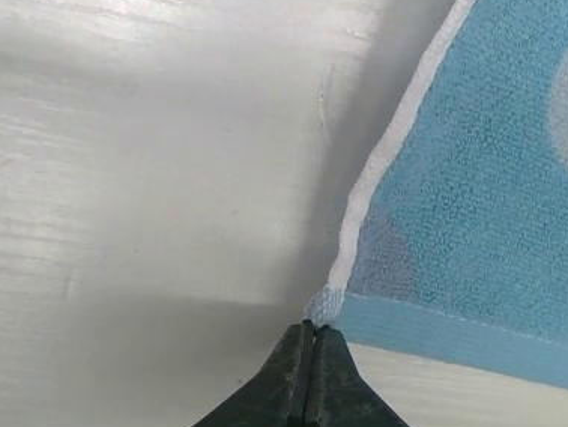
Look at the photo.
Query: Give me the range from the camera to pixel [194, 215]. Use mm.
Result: about 144 mm
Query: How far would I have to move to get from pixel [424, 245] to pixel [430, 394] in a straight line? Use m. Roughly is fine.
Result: about 0.05 m
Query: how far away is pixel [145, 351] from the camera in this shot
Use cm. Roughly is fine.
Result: about 15 cm
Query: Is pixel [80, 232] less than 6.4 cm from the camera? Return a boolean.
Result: false
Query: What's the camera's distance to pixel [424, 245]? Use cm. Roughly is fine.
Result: about 15 cm
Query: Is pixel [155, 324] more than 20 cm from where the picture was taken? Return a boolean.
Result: false
